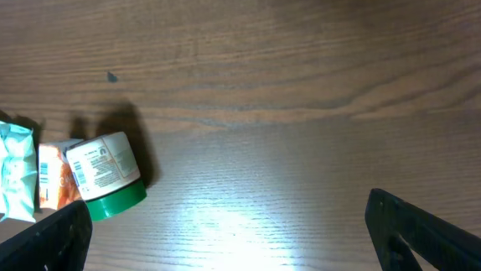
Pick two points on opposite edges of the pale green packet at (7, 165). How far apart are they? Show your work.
Actual span ≈ 12.5 cm
Opposite edges: (6, 217), (9, 124)
Span in pixels = √((9 − 6)² + (217 − 124)²) = 93 px
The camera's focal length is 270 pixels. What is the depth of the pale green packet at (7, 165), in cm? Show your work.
Distance = focal length × actual span ÷ span in pixels = 270 × 12.5 ÷ 93 = 36.3 cm
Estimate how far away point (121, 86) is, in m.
0.34
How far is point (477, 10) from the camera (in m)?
0.27
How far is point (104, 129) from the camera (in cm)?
34.8
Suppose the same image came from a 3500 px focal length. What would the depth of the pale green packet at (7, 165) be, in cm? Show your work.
Distance = focal length × actual span ÷ span in pixels = 3500 × 12.5 ÷ 93 = 470.4 cm
